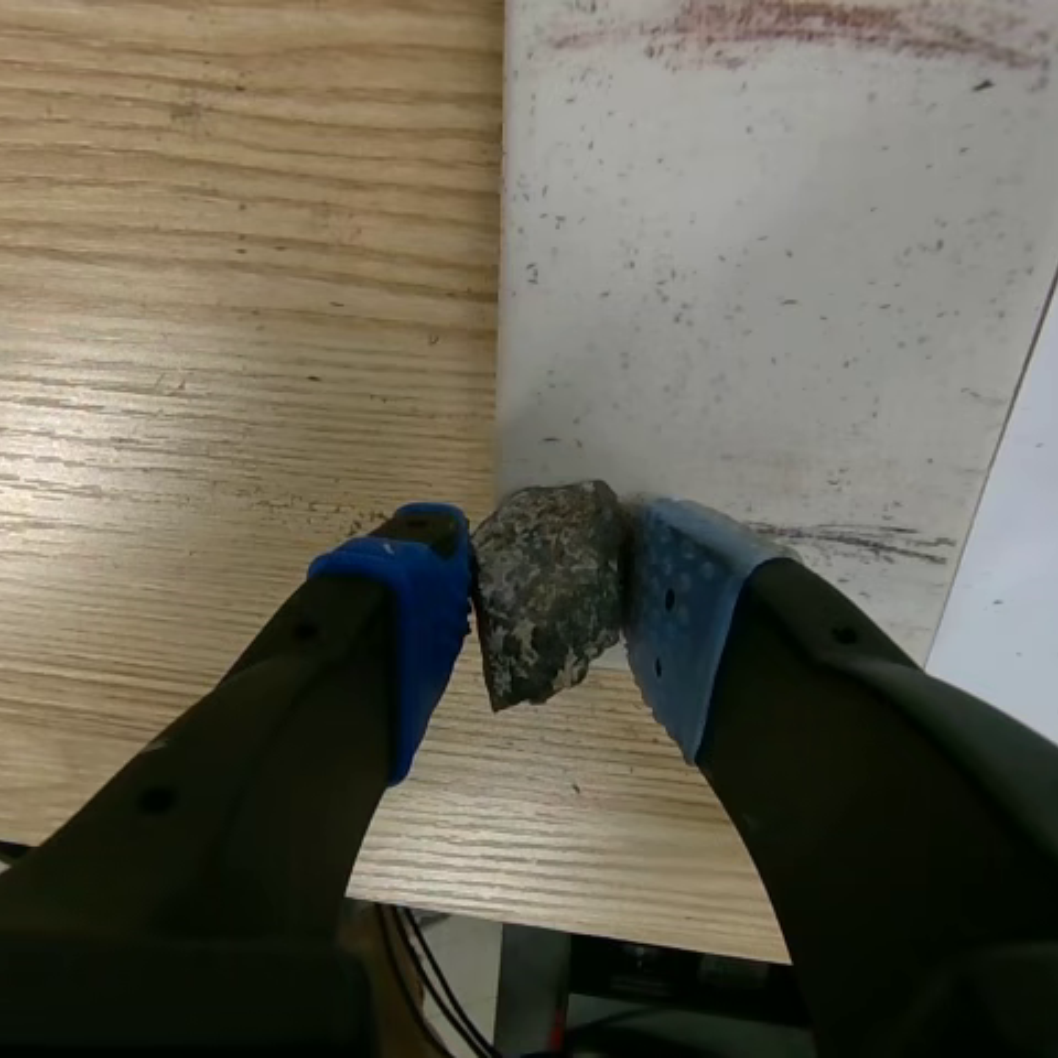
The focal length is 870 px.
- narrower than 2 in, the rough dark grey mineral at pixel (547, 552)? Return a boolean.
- true
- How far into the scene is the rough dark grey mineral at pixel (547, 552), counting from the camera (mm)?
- 124 mm
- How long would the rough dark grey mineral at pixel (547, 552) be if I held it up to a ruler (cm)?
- 3.1 cm
